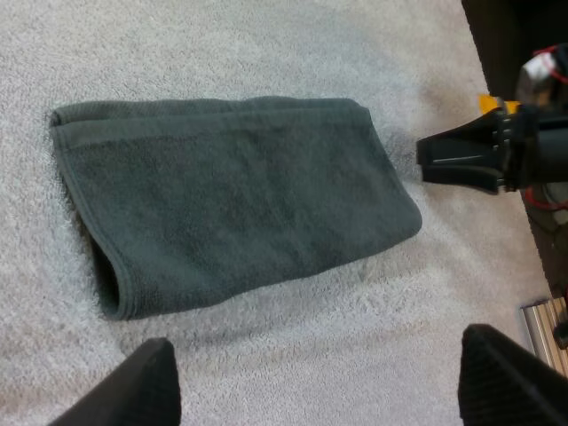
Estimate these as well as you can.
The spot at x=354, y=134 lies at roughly 19 inches from the camera.
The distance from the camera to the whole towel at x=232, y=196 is 15 inches.
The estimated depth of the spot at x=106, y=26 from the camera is 14 inches.
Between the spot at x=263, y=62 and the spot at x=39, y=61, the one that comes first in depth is the spot at x=39, y=61.
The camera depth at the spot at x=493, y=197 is 24 inches.
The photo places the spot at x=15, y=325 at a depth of 11 inches.
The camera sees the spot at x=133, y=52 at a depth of 14 inches.
